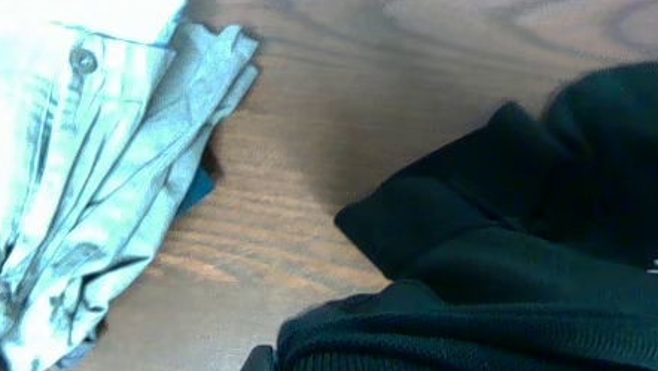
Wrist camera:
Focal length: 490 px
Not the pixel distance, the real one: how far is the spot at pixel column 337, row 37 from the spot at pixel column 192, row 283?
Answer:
Around 24.4 cm
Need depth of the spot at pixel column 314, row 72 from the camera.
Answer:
Around 42.3 cm
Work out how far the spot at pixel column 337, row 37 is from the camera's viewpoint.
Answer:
Around 43.3 cm
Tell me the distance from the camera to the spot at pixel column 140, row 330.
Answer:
Around 35.7 cm
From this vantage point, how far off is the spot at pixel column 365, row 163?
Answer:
Around 40.0 cm
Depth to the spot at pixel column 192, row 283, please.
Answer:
Around 36.8 cm
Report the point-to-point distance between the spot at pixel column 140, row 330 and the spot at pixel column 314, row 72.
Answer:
Around 25.5 cm
